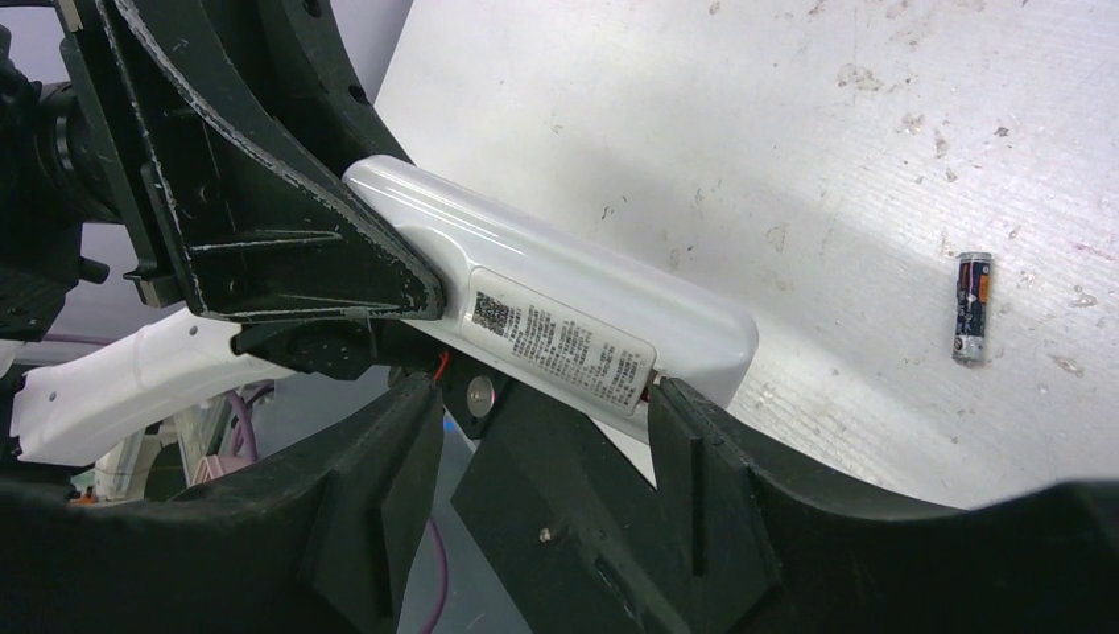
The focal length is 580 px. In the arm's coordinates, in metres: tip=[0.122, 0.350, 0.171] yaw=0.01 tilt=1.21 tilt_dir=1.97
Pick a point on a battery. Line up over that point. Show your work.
Battery: pixel (973, 283)
Spot straight below the gripper: (573, 387)
Offset right in the picture ≈ 0.072 m
Offset up in the picture ≈ 0.041 m
Picture right, in the arm's axes = (cos(yaw), sin(yaw)) = (cos(0.01), sin(0.01)) = (1.000, 0.010)
Picture up, in the arm's axes = (-sin(yaw), cos(yaw)) = (-0.010, 1.000)
Move = offset right × picture right + offset up × picture up = 0.072 × (1.000, 0.010) + 0.041 × (-0.010, 1.000) = (0.072, 0.042) m
New position = tip + move = (0.122, 0.350) + (0.072, 0.042) = (0.194, 0.392) m
Length of the move = √(0.072² + 0.042²) = 0.083 m
Lined up to begin with (within 0.02 m)? 0.083 ≥ 0.02, so no
